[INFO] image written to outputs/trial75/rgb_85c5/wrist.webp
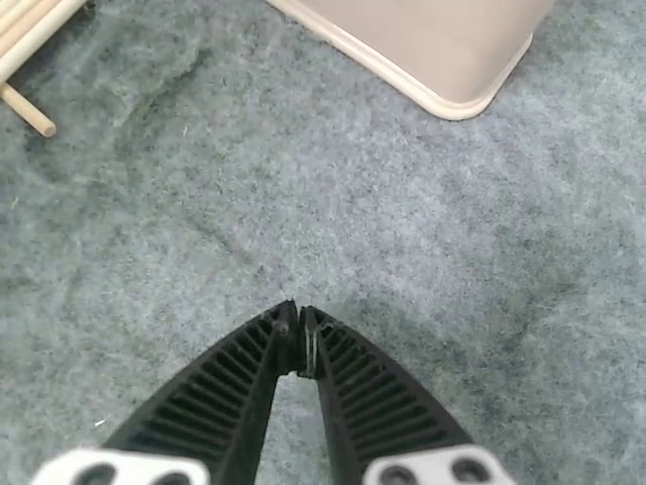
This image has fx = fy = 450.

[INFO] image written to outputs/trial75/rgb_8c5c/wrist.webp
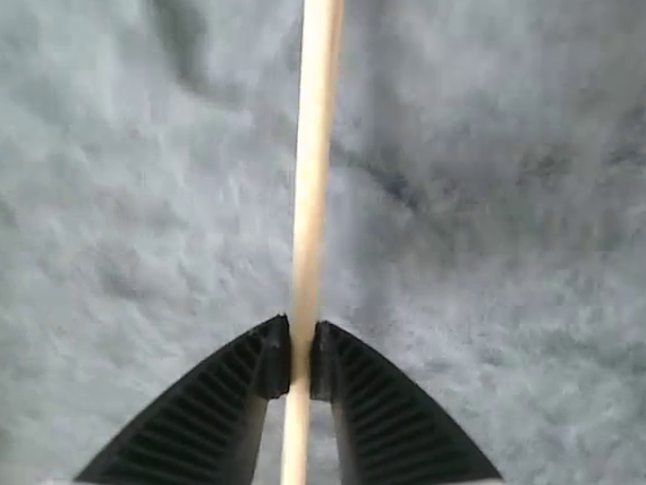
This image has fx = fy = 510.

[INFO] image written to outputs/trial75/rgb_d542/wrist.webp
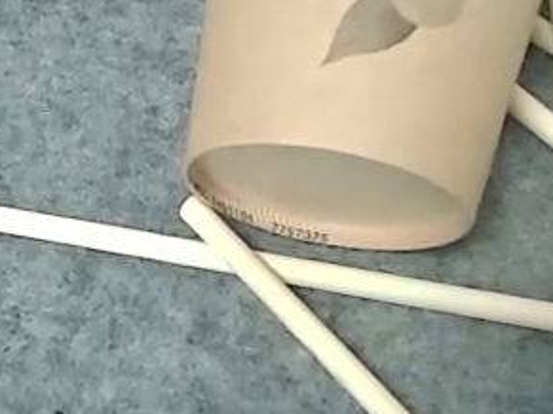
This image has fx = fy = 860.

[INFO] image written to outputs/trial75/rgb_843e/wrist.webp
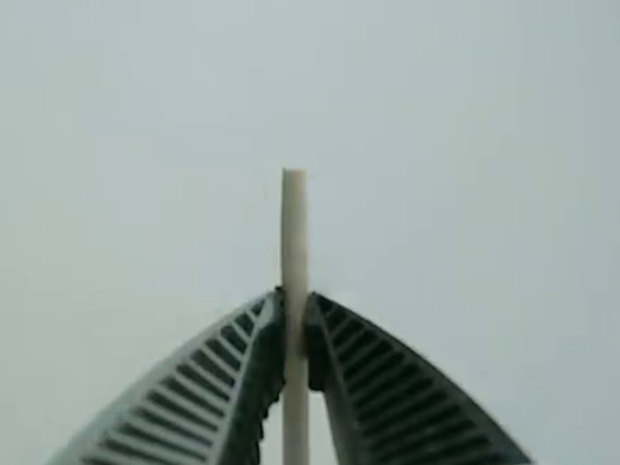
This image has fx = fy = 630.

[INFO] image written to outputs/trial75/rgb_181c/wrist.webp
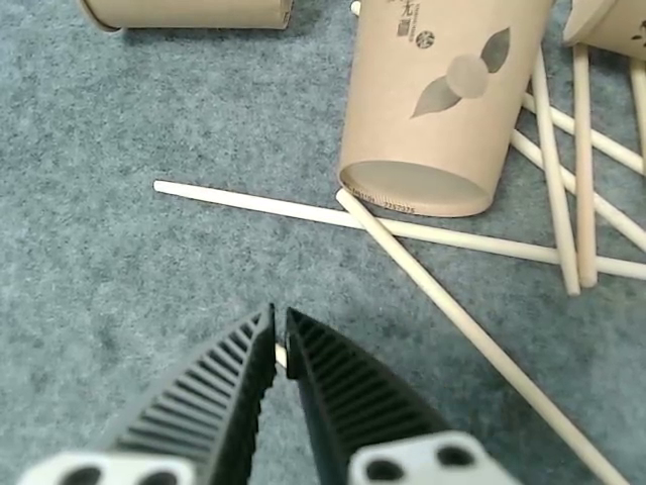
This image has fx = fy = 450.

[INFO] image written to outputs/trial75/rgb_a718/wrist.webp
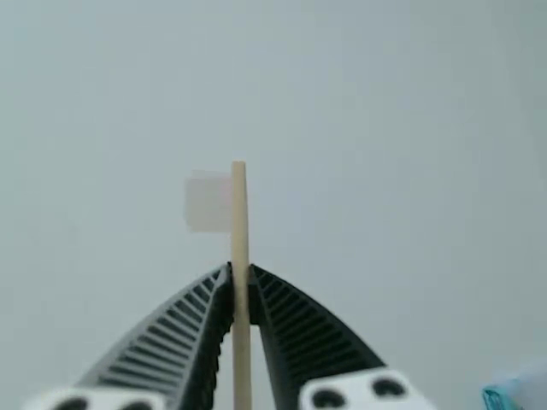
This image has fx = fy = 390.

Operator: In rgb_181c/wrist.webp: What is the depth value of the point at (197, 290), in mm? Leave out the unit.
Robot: 168
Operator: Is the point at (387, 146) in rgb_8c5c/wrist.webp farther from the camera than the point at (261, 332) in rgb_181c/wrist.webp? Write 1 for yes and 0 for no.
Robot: 1
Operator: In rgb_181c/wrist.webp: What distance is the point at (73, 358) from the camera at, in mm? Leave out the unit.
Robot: 162
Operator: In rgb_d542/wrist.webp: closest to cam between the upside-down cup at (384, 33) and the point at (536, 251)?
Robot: upside-down cup at (384, 33)
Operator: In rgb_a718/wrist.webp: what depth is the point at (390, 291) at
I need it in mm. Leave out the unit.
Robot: 401
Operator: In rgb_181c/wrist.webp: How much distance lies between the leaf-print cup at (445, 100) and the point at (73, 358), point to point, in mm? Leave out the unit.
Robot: 150
